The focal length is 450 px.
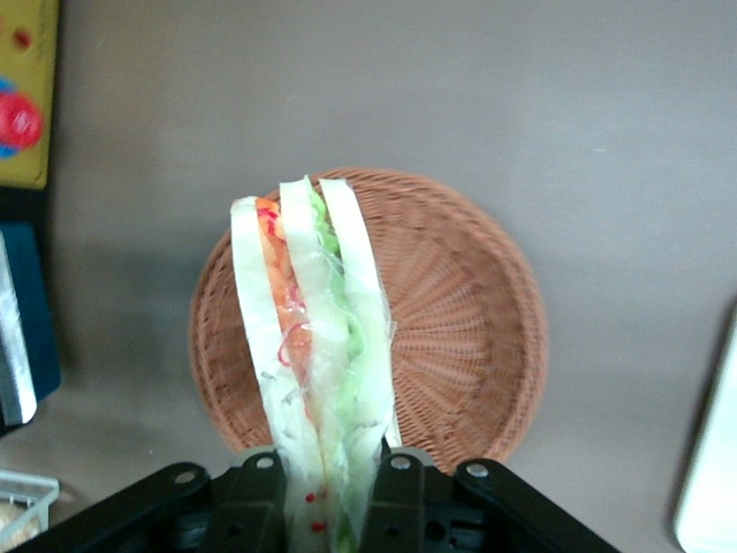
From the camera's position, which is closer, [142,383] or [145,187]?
[145,187]

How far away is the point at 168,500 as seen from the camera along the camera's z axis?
0.336ft

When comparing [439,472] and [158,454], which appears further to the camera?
[158,454]

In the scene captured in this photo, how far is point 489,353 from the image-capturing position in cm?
39.2

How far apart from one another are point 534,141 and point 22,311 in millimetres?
447

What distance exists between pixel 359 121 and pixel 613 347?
0.984 ft

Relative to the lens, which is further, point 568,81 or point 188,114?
point 188,114

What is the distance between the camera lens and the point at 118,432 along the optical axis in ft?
1.515

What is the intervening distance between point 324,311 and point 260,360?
0.024m

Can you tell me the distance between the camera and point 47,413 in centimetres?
46.6

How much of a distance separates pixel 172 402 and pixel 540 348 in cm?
35.6

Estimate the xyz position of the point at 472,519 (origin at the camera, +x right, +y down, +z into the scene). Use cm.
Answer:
(2.3, 5.5, 10.2)

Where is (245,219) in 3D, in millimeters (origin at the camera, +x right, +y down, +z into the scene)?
(-39, -20, 140)

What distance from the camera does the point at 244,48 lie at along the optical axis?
387mm

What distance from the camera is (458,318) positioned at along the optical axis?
0.390 m

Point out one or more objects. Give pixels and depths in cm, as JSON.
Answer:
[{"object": "empty basket", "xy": [461, 322], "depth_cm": 39.1}, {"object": "sandwich", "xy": [314, 346], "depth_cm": 13.3}]

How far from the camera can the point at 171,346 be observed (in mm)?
439

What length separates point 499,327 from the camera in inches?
14.83
